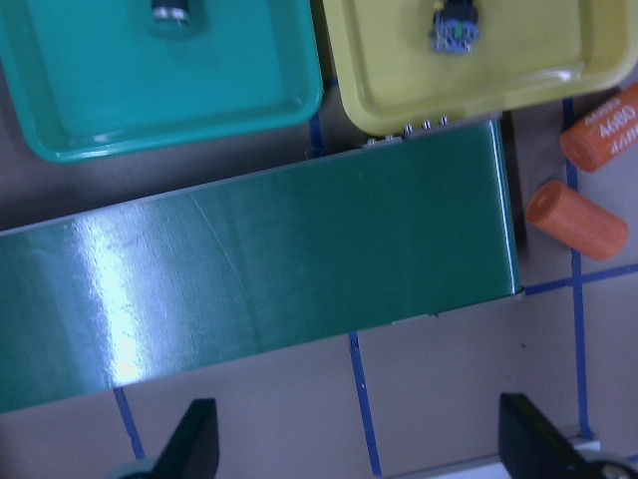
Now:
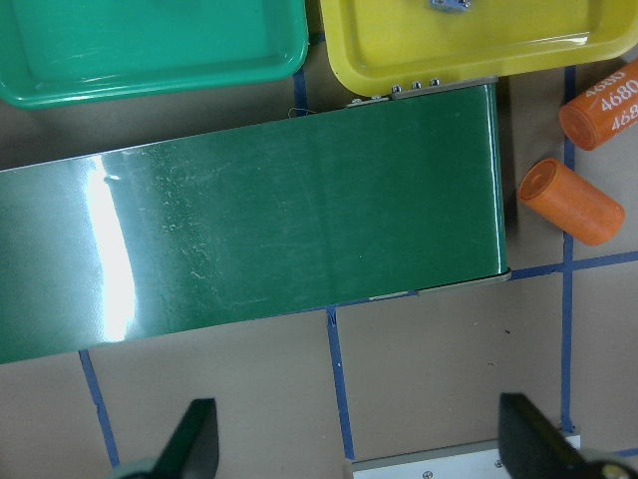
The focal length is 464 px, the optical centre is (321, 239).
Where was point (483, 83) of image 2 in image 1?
[488, 118]
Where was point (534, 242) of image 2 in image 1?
[544, 260]
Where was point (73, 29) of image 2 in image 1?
[102, 87]
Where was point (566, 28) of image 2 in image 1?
[562, 62]
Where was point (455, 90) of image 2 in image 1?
[462, 127]
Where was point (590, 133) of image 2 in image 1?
[591, 156]
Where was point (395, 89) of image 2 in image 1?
[406, 129]
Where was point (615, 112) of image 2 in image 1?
[613, 137]
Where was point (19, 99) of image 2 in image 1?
[55, 154]
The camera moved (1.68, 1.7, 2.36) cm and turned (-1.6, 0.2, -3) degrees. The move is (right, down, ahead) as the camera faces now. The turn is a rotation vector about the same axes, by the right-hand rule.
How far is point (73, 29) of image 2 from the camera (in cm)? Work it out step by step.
Match in image 1: (102, 87)
Lens distortion: small
Without the rotation = (102, 87) rotated by (1.6, -0.2, 3) degrees = (107, 61)
Shift in x = 107 - 73 = 34 px
Pixels from centre = 107 - 321 = -214 px
Depth = (focal length · move right - pixels from centre · move ahead) / shift = (464 · 1.68 - (-214) · 2.36) / 34 = (779.52 - (-505.04)) / 34 = 1284.56 / 34 = 37.8 cm
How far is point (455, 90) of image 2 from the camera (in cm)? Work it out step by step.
Match in image 1: (462, 127)
Lens distortion: small
Without the rotation = (462, 127) rotated by (1.6, -0.2, 3) degrees = (467, 121)
Shift in y = 121 - 90 = 31 px
Pixels from centre = 121 - 239 = -118 px
Depth = (focal length · move down - pixels from centre · move ahead) / shift = (464 · 1.7 - (-118) · 2.36) / 31 = (788.8 - (-278.48)) / 31 = 1067.28 / 31 = 34.4 cm
